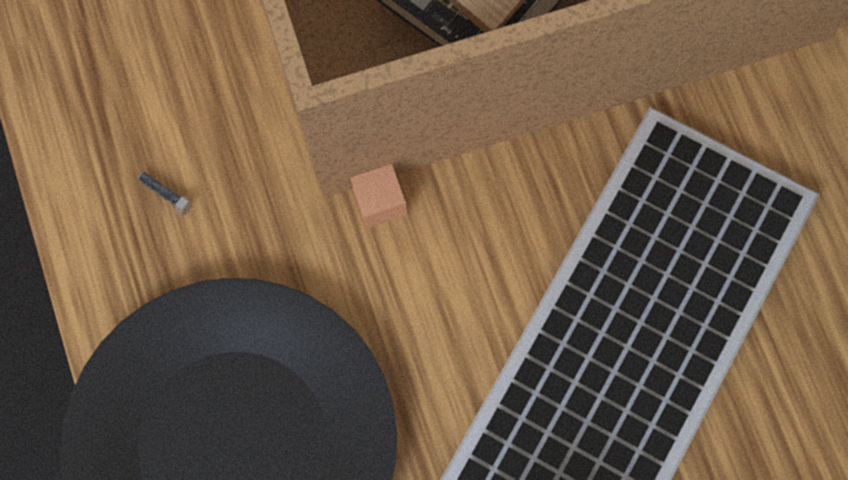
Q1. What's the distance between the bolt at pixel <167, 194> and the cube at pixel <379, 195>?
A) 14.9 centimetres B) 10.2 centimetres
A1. A) 14.9 centimetres

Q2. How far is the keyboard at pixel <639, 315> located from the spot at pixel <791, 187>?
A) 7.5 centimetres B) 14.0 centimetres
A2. B) 14.0 centimetres

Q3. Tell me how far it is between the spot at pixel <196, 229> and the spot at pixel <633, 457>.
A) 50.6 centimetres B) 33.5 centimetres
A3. B) 33.5 centimetres

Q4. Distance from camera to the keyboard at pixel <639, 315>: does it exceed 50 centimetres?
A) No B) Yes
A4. B) Yes

